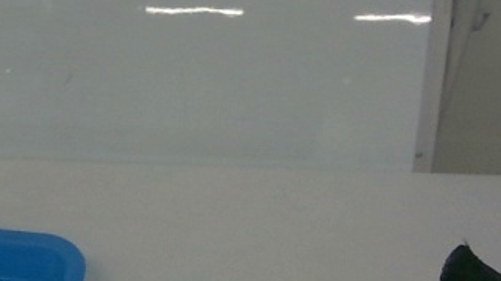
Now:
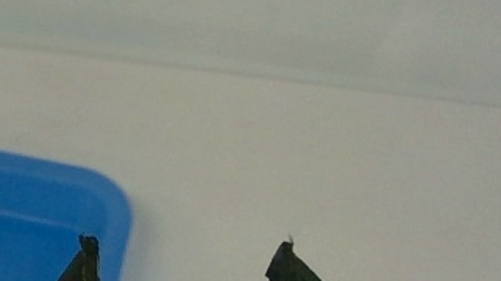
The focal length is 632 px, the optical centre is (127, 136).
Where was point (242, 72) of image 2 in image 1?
[169, 162]
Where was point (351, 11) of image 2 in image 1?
[247, 107]
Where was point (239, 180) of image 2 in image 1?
[170, 239]
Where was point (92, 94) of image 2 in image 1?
[49, 187]
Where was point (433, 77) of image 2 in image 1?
[318, 153]
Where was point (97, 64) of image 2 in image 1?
[51, 165]
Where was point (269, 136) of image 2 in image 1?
[192, 206]
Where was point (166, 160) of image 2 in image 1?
[111, 229]
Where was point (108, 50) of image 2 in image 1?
[60, 154]
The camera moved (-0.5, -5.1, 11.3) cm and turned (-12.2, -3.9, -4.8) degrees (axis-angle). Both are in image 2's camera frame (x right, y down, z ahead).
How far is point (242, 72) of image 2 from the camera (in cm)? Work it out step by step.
Match in image 1: (169, 162)
Lens distortion: small
Corrected for the turn = (169, 162) rotated by (12.2, 3.9, 4.8) degrees = (217, 32)
Shift in y = 32 - 72 = -40 px
Pixels from centre = 32 - 136 = -104 px
Depth = (focal length · move down - pixels from centre · move ahead) / shift = (632 · (-5.1) - (-104) · 11.3) / (-40) = (-3223.2 - (-1175.2)) / (-40) = -2048 / (-40) = 51.2 cm
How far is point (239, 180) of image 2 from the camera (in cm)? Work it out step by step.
Match in image 1: (170, 239)
Lens distortion: small
Corrected for the turn = (170, 239) rotated by (12.2, 3.9, 4.8) degrees = (210, 109)
Shift in y = 109 - 180 = -71 px
Pixels from centre = 109 - 136 = -27 px
Depth = (focal length · move down - pixels from centre · move ahead) / shift = (632 · (-5.1) - (-27) · 11.3) / (-71) = (-3223.2 - (-305.1)) / (-71) = -2918.1 / (-71) = 41.1 cm
